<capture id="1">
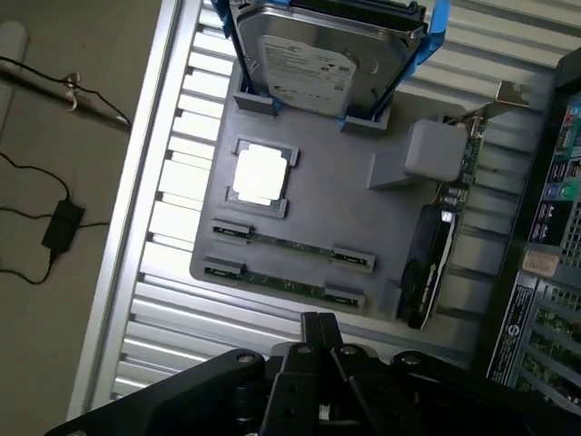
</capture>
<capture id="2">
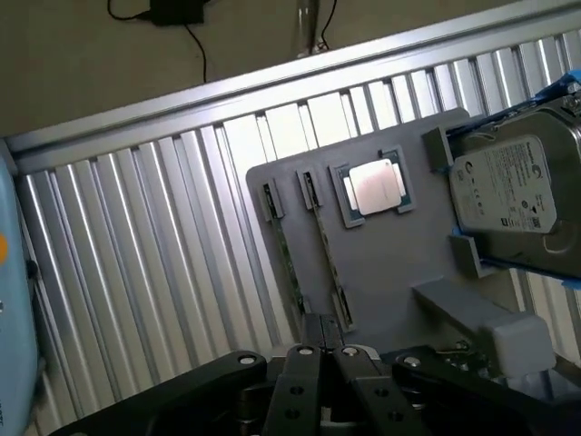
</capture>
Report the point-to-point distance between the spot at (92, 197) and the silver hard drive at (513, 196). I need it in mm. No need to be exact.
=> 345 millimeters
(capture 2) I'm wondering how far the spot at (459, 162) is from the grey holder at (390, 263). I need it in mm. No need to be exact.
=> 103 millimeters
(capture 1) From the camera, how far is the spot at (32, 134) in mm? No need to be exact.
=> 1221 millimeters
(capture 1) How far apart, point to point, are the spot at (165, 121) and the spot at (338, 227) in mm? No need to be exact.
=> 188 millimeters
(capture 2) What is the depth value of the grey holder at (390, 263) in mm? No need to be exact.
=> 321 millimeters
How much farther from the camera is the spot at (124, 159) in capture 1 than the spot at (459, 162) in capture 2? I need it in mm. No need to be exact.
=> 923 millimeters
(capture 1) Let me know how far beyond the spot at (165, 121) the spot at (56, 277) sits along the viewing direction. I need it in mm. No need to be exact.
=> 914 millimeters
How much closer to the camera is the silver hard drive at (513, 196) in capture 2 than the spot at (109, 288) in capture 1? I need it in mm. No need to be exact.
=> 107 millimeters
